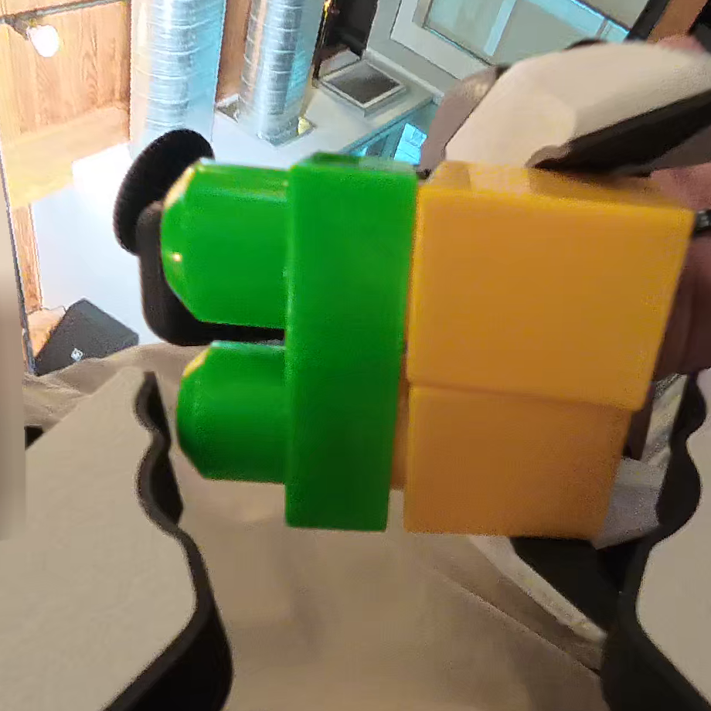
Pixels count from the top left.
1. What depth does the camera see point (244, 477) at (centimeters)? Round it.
12 centimeters
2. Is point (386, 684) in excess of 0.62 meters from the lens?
No
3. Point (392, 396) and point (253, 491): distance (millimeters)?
261 millimeters
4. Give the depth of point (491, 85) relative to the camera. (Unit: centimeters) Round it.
14 centimeters
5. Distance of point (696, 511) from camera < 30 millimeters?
No
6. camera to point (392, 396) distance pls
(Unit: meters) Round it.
0.10 meters
